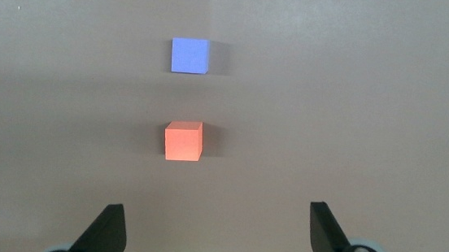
**Is the blue block at (190, 52) beyond where the jaws end up after a 20cm advance along their pointing direction?
a: Yes b: No**
a

**need the TCP aimed at the blue block at (190, 52), camera frame up or down?
a: up b: down**
a

**Should the TCP slide left or right to align with the orange block at (183, 135)?
a: right b: left**
b

